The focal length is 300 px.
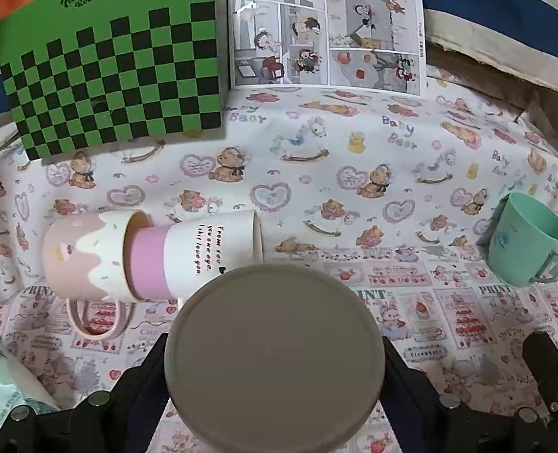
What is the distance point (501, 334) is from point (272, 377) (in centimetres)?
27.6

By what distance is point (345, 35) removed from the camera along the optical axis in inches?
10.75

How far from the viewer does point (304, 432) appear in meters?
0.072

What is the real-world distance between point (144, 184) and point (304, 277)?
0.618 feet

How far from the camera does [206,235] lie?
8.57 inches

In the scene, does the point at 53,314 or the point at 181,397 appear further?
the point at 53,314

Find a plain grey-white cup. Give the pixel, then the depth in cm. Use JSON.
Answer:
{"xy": [274, 363], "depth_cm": 8.5}

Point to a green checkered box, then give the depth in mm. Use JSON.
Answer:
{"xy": [112, 60], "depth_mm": 155}

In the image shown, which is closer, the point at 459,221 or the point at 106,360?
the point at 106,360

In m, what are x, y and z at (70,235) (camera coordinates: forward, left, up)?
(0.206, 0.172, -0.003)

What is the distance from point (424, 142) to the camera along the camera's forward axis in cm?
23.7

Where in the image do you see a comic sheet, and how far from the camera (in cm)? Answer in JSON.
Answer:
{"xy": [325, 26], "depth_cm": 26.7}

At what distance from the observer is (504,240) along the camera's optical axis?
26.9cm

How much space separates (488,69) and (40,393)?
1.990 feet

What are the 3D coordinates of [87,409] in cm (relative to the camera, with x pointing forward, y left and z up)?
(5.8, 5.2, -4.8)

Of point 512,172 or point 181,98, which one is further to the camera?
point 512,172

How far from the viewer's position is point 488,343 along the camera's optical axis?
0.724 feet

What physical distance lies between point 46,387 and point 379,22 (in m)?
0.492

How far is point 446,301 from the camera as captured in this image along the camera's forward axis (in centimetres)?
26.3

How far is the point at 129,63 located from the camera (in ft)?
0.523
